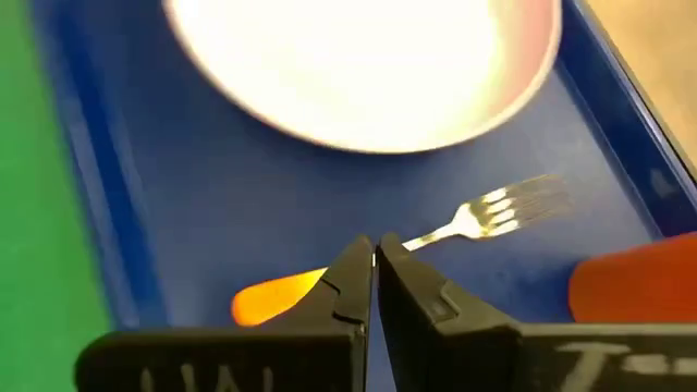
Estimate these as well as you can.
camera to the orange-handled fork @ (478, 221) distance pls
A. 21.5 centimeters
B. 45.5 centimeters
A
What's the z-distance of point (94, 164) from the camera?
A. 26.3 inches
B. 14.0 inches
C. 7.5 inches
C
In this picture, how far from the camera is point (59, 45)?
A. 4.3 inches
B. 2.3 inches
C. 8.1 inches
C
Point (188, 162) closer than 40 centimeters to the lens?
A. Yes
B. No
A
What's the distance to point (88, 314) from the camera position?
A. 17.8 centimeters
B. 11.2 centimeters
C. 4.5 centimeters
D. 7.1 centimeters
A
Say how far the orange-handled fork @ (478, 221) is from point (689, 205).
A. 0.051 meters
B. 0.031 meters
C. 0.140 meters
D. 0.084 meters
C
